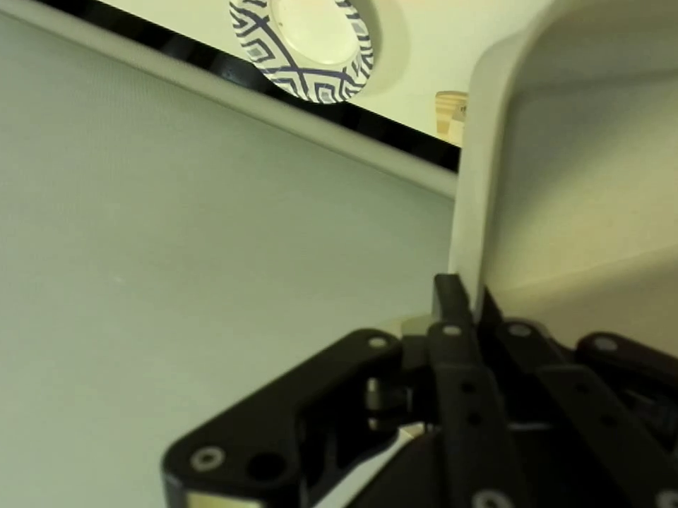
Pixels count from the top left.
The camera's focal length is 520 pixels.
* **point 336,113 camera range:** 25 in
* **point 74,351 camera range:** 20 in
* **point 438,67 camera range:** 20 in
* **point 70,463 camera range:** 19 in
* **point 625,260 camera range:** 9 in
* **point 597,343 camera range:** 5 in
